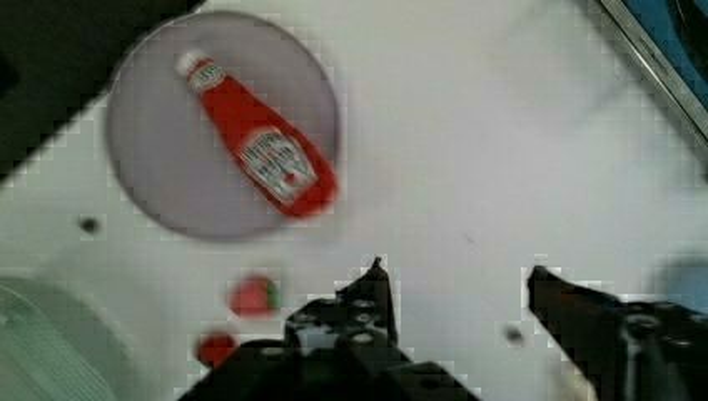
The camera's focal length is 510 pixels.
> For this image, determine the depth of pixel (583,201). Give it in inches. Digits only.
22.5
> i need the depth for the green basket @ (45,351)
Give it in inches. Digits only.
21.6
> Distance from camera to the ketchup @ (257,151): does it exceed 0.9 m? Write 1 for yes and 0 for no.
0
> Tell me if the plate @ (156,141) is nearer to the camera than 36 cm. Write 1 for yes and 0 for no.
0
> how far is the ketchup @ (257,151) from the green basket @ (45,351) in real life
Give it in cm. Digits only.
31.5
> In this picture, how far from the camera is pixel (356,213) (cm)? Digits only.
56.0
